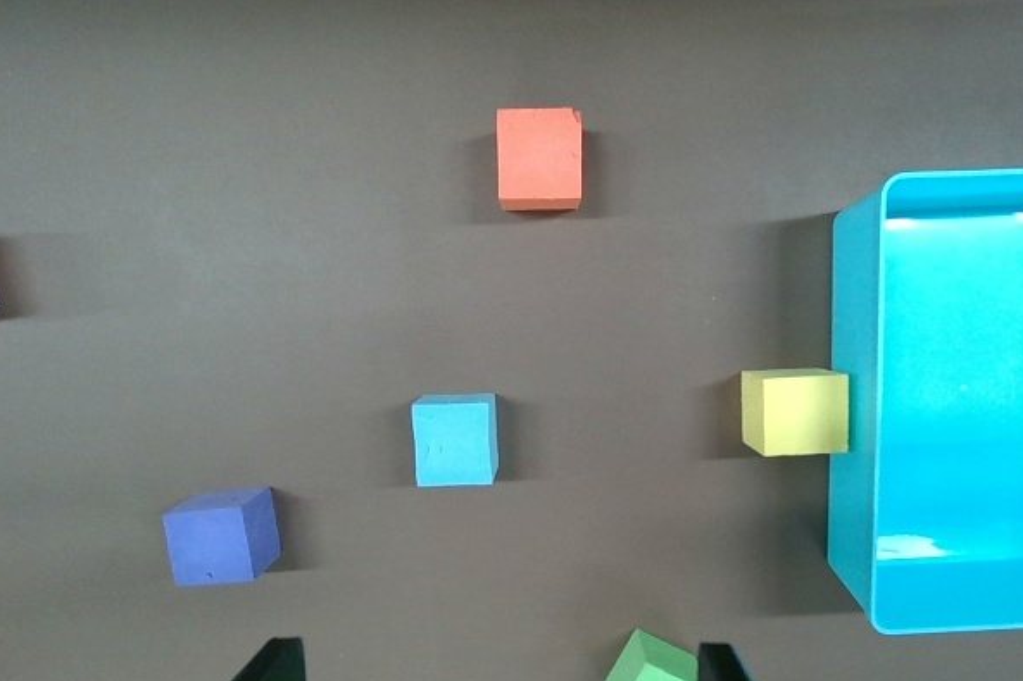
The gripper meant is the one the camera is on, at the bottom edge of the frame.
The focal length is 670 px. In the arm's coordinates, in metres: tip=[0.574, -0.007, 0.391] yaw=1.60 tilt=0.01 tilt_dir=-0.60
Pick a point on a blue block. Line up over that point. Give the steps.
Blue block: at (223, 533)
Where the gripper would land: (536, 427)
Error right in the image ≈ -0.240 m
Error up in the image ≈ -0.071 m
Image right, in the arm's axes = (cos(yaw), sin(yaw)) = (cos(1.60), sin(1.60)) = (-0.029, 1.000)
Image up, in the arm's axes = (-sin(yaw), cos(yaw)) = (-1.000, -0.029)
Move = error right × image right + error up × image up = -0.240 × (-0.029, 1.000) + (-0.071) × (-1.000, -0.029) = (0.078, -0.238) m
New position = tip + move = (0.574, -0.007) + (0.078, -0.238) = (0.652, -0.245) m
Distance to move = √(0.078² + (-0.238)²) = 0.250 m
Already lined up (within 0.02 m)? 0.250 ≥ 0.02, so no
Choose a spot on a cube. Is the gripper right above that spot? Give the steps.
Cube: at (794, 407)
Where the gripper would land: (536, 427)
Error right in the image ≈ 0.191 m
Error up in the image ≈ 0.020 m
Image right, in the arm's axes = (cos(yaw), sin(yaw)) = (cos(1.60), sin(1.60)) = (-0.029, 1.000)
Image up, in the arm's axes = (-sin(yaw), cos(yaw)) = (-1.000, -0.029)
Move = error right × image right + error up × image up = 0.191 × (-0.029, 1.000) + 0.020 × (-1.000, -0.029) = (-0.026, 0.190) m
New position = tip + move = (0.574, -0.007) + (-0.026, 0.190) = (0.548, 0.183) m
Distance to move = √((-0.026)² + 0.190²) = 0.192 m
Lined up (within 0.02 m)? 0.192 ≥ 0.02, so no
